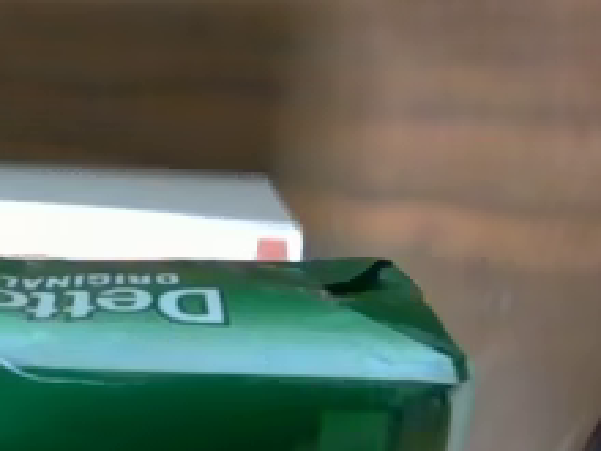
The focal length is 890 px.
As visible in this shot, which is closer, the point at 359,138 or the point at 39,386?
the point at 39,386

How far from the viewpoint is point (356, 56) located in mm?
283

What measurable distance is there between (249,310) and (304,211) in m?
0.222

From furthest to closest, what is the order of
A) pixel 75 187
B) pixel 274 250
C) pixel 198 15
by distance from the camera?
pixel 198 15, pixel 75 187, pixel 274 250

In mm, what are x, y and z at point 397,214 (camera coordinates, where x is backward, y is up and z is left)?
(-292, 3, -28)

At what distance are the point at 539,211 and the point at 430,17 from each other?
0.068 metres

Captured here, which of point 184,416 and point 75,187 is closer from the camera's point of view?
point 184,416

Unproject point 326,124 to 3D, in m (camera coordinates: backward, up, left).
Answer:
(-0.285, 0.030, -0.006)

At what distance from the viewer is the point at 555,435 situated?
311mm

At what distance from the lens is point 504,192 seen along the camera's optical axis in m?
0.295

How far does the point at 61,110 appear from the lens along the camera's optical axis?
0.275m

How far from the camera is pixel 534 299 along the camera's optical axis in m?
0.302

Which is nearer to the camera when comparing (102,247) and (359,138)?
(102,247)

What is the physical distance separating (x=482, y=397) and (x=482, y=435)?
0.013 metres

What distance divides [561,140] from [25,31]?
165 millimetres

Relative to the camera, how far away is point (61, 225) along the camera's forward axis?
0.197m

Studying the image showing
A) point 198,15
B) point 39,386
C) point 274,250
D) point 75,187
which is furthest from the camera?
point 198,15

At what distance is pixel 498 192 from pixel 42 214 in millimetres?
152

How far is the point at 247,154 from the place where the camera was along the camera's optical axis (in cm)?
28.4

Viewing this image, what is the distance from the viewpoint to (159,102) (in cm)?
27.8

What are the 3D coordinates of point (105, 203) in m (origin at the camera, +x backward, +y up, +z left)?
(-0.203, 0.005, 0.045)

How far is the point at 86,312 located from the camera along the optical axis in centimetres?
6.4
